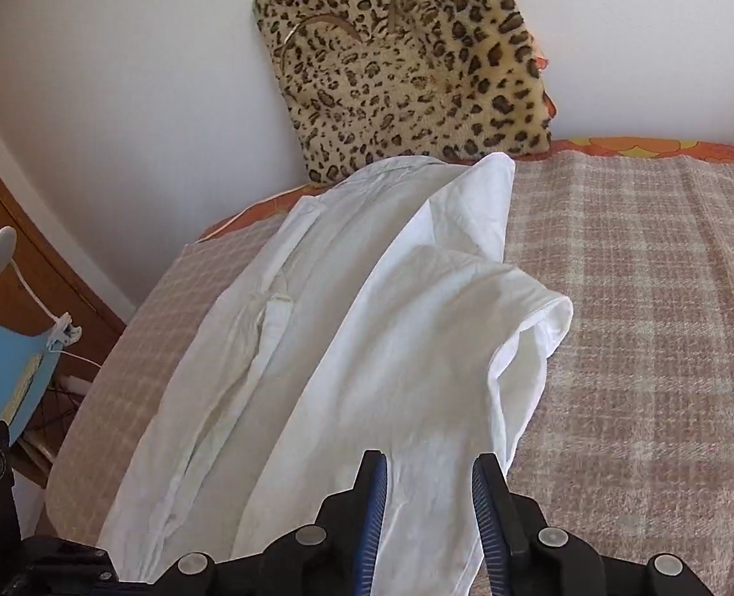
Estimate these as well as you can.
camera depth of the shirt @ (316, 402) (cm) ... 23
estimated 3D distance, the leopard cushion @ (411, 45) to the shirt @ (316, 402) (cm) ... 42
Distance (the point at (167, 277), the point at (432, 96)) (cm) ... 56
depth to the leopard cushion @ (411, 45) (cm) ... 41
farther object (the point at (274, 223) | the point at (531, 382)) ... point at (274, 223)
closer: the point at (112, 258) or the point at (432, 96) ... point at (432, 96)
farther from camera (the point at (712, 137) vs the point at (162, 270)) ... point at (162, 270)
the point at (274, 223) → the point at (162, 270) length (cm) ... 90
